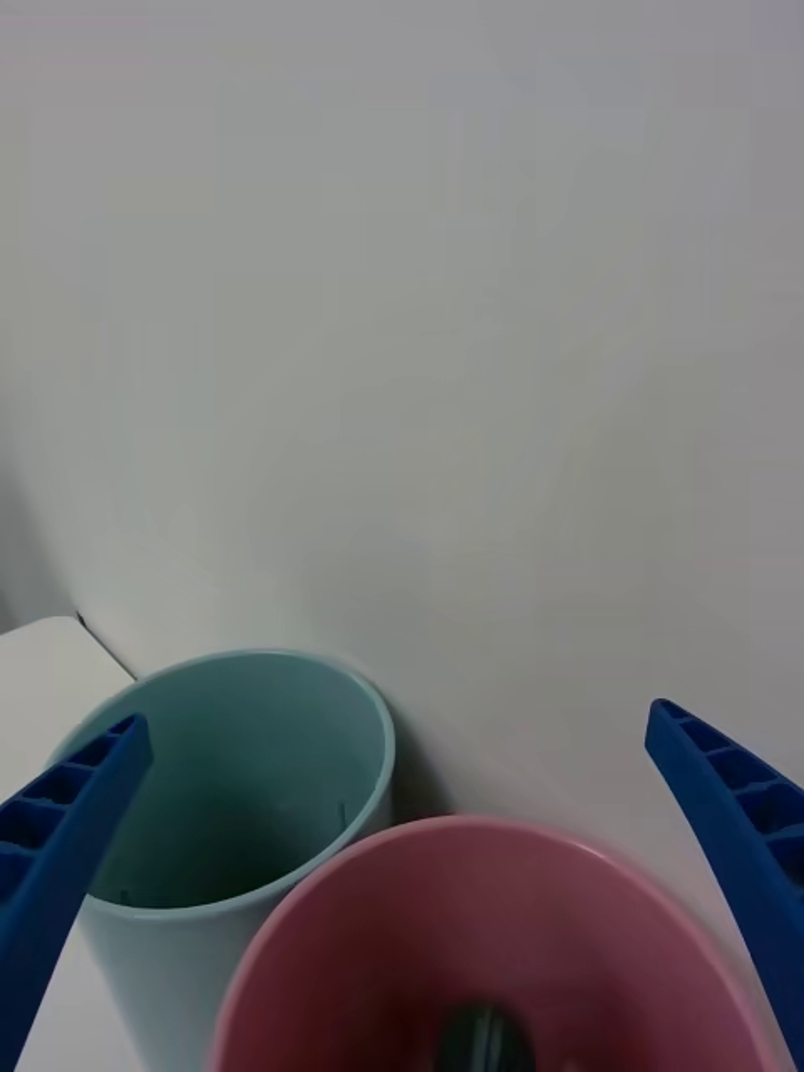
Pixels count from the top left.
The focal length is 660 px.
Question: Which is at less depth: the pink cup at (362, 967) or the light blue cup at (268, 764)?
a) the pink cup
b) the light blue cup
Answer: a

